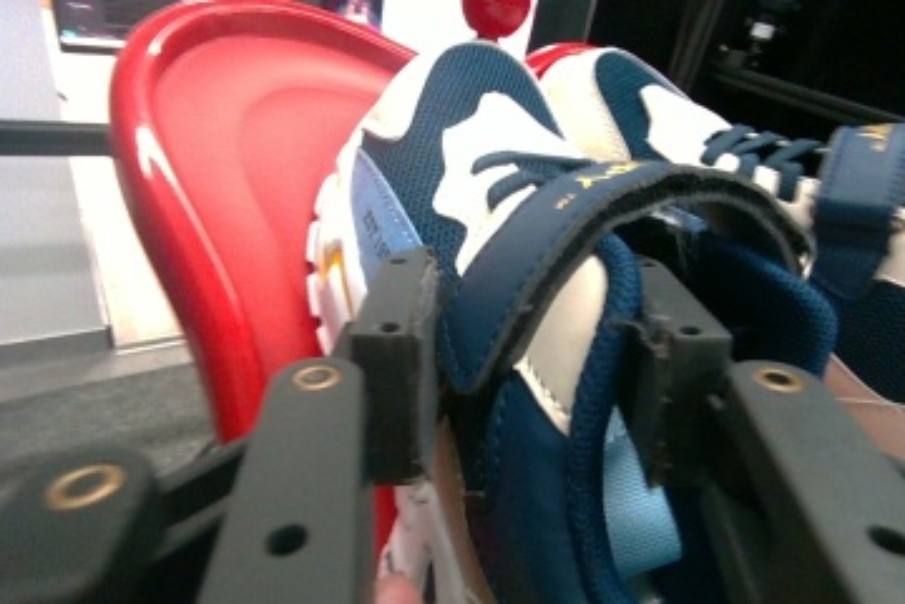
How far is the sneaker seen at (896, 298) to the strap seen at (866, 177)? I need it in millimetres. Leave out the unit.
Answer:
39
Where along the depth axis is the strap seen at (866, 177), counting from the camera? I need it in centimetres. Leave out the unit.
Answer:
16.3
